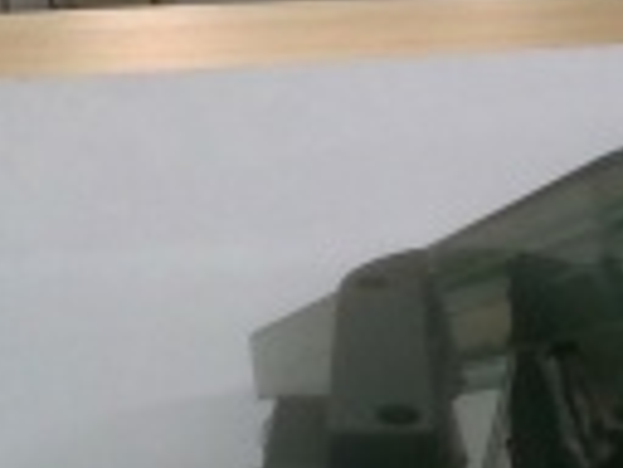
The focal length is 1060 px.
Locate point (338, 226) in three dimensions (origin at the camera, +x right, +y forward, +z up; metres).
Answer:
(0.008, 0.302, 0.002)

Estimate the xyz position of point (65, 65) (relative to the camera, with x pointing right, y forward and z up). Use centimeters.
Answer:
(-9.3, 41.3, 6.4)

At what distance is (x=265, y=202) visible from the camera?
308mm

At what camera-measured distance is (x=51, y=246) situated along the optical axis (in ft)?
0.93

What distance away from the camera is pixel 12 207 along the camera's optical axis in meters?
0.30

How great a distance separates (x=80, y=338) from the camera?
0.25 metres

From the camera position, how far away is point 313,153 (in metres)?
0.33

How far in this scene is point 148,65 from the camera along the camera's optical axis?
417 millimetres

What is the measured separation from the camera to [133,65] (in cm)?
41.6

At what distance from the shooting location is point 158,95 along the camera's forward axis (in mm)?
355

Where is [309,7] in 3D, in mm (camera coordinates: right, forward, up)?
(0, 480, 101)

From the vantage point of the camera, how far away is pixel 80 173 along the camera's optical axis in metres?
0.31

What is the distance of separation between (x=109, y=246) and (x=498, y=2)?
285 millimetres
